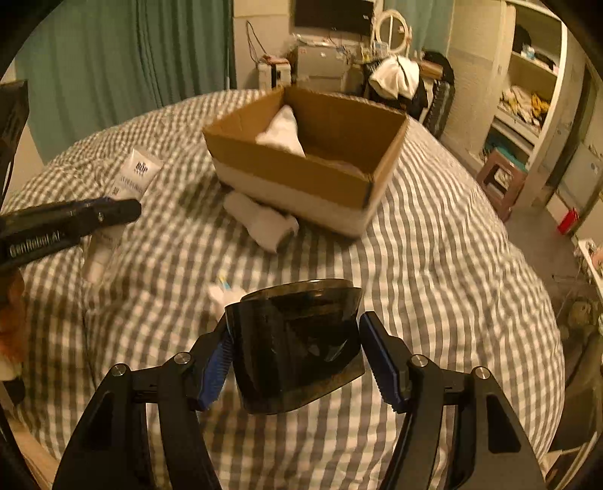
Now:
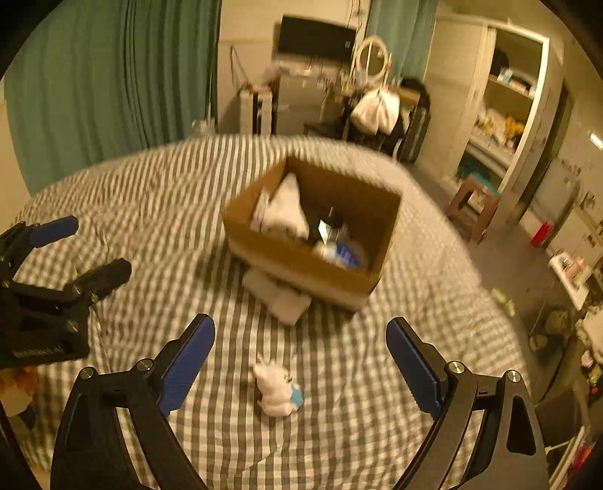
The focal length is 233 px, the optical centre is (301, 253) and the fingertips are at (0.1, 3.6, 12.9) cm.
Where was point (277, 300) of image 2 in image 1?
[257, 220]
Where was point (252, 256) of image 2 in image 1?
[236, 177]
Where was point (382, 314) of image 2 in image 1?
[388, 247]
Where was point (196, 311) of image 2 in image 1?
[170, 235]
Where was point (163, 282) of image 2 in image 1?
[144, 210]
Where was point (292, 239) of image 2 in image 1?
[281, 152]
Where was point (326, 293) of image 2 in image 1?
[316, 213]
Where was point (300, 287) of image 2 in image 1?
[287, 207]
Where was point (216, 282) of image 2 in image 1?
[198, 209]
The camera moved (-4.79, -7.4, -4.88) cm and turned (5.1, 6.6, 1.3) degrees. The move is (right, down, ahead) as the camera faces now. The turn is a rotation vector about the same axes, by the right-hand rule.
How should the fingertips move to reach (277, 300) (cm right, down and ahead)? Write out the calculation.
In image 1: (257, 220)
Lens distortion: small
Without the rotation = (257, 220) rotated by (-5.1, -6.6, -1.3) degrees = (228, 242)
Disparity in y = 242 - 300 = -58 px
Pixels from centre = 242 - 253 = -11 px
Depth = (focal length * move down - pixels from centre * move ahead) / disparity = (233 * (-7.4) - (-11) * (-4.88)) / (-58) = (-1724.2 - 53.68) / (-58) = -1777.88 / (-58) = 30.7 cm
Right of the camera: about -3.1 cm
Down from the camera: about 6.3 cm
Offset = (right, down, depth) - fingertips = (-3.1, 6.3, 30.7) - (0.1, 3.6, 12.9) = (-3.2, 2.7, 17.8) cm
Would the fingertips close on that exact spot? no
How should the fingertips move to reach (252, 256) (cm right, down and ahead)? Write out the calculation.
In image 1: (236, 177)
Lens distortion: too large to triangulate
Estimated depth: about 31.4 cm
Right of the camera = (x - centre x) * depth / focal length = (252 - 301) * 31.4 / 233 = -6.6 cm
Down from the camera = (y - centre y) * depth / focal length = (256 - 253) * 31.4 / 233 = 0.4 cm
Offset = (right, down, depth) - fingertips = (-6.6, 0.4, 31.4) - (0.1, 3.6, 12.9) = (-6.7, -3.2, 18.5) cm
Would the fingertips close on that exact spot? no
